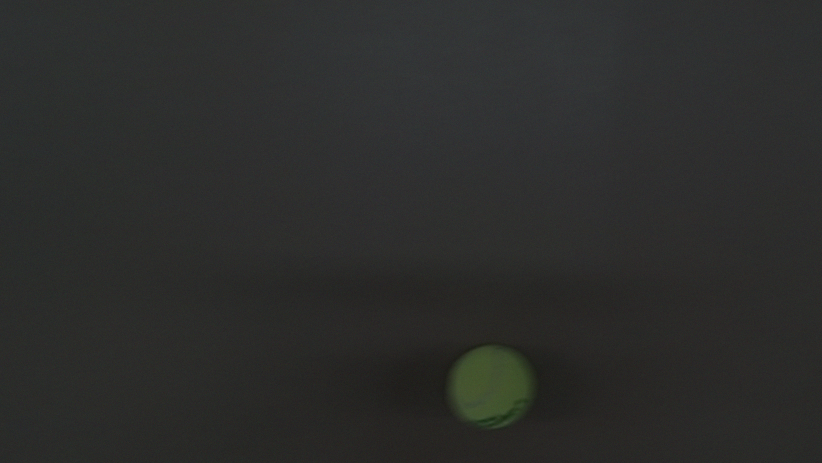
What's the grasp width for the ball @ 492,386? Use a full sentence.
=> The breadth of the ball @ 492,386 is about 0.07 meters.
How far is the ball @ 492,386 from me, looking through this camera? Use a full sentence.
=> By my estimate, the ball @ 492,386 is 0.54 meters from the camera.
